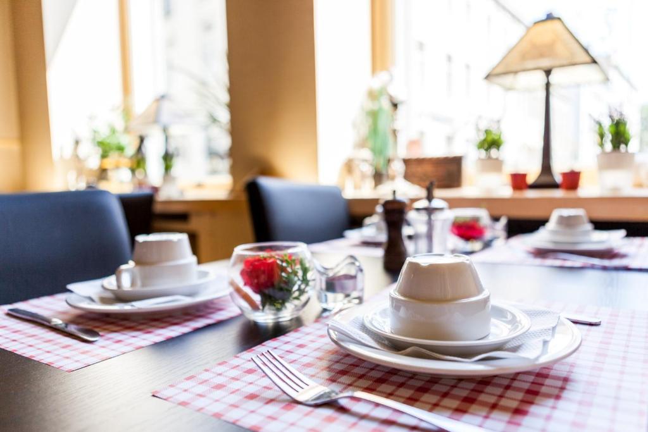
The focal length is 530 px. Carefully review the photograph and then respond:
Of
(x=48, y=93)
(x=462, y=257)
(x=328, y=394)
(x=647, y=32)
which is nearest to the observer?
(x=328, y=394)

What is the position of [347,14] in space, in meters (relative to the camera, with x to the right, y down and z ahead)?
(0.12, -1.04, 2.74)

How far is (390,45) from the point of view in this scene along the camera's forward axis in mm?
2855

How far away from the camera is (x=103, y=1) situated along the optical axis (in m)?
4.09

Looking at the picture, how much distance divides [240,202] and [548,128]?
5.07 ft

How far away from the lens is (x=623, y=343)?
610 mm

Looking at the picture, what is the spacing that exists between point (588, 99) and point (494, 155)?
61 cm

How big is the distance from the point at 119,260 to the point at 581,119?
218 centimetres

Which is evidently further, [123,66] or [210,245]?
[123,66]

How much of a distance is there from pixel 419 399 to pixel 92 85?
4208 mm

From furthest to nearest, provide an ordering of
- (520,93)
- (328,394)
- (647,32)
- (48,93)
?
(48,93), (520,93), (647,32), (328,394)

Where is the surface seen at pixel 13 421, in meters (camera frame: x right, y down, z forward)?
(-0.26, 0.17, 0.44)

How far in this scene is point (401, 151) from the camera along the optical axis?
282cm

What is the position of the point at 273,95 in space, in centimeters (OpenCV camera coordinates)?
(-26, -63, 274)

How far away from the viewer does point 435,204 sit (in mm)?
1288

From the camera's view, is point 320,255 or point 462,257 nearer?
point 462,257

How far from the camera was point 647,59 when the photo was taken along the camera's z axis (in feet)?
7.57

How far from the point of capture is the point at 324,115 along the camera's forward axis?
2607 millimetres

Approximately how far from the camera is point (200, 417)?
1.46ft

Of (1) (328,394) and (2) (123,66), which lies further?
(2) (123,66)

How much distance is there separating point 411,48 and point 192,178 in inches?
74.7

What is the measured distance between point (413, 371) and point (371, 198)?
1.89 m

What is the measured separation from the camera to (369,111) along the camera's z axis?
8.57 feet
